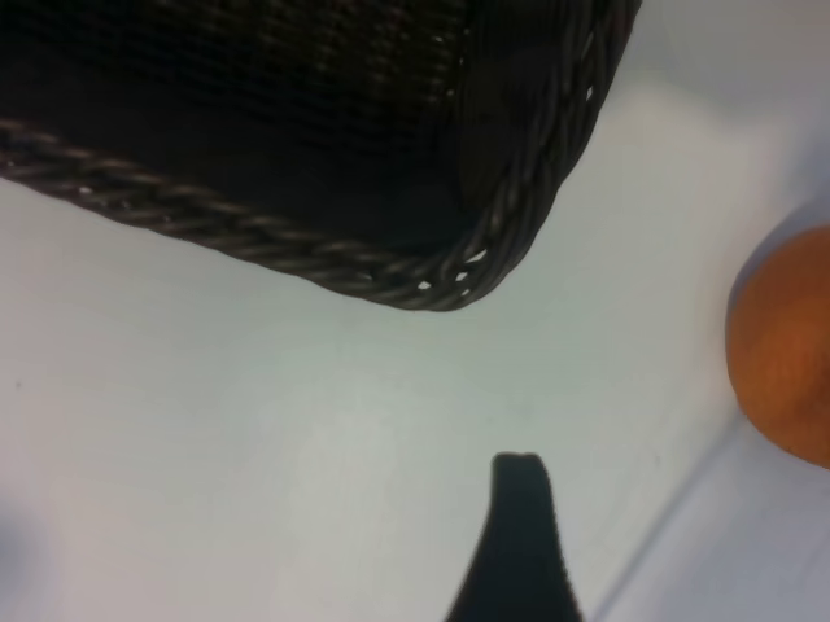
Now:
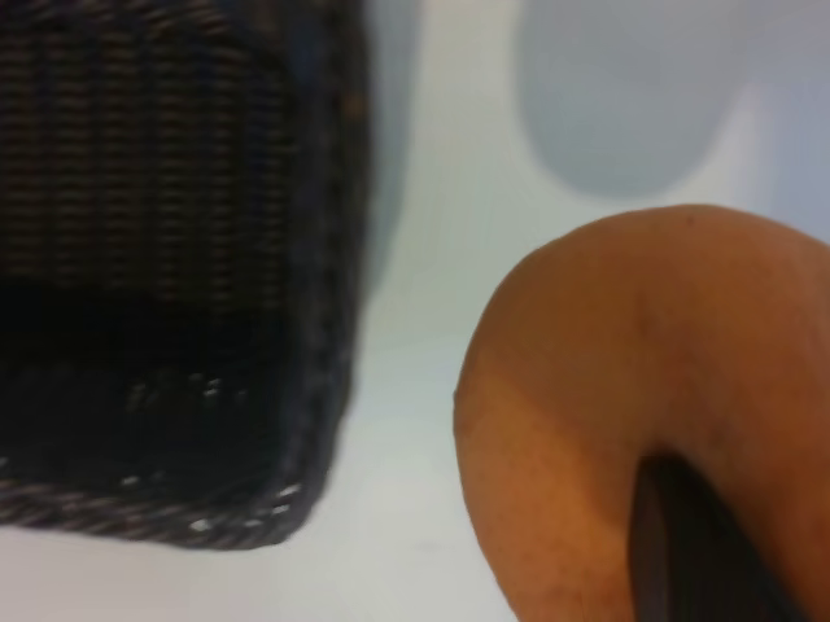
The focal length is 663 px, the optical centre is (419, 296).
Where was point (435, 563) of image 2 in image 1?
[553, 447]
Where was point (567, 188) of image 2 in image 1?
out of view
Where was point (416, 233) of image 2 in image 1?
[630, 88]
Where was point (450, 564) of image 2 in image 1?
[569, 452]
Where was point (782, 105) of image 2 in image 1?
out of view
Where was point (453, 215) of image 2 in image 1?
[675, 76]
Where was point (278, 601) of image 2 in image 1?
[377, 452]
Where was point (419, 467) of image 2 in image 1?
[564, 342]
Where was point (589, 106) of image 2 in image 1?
out of view
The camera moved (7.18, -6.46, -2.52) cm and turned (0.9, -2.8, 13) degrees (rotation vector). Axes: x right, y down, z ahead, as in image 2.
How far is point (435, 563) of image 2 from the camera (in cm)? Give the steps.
Match in image 1: (553, 447)
Lens distortion: small
With the camera's turn undone = (553, 447) rotated by (-0.9, 2.8, -13) degrees = (620, 422)
Disparity in x = 620 - 435 = 185 px
Pixels from centre = 620 - 419 = 201 px
Depth = (focal length · move right - pixels from centre · move ahead) / disparity = (663 · 7.18 - 201 · (-2.52)) / 185 = (4760.34 - (-506.52)) / 185 = 5266.86 / 185 = 28.5 cm
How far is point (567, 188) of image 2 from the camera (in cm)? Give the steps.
Match in image 1: out of view, so can't triangulate
Depth by eye ≈ 26.4 cm
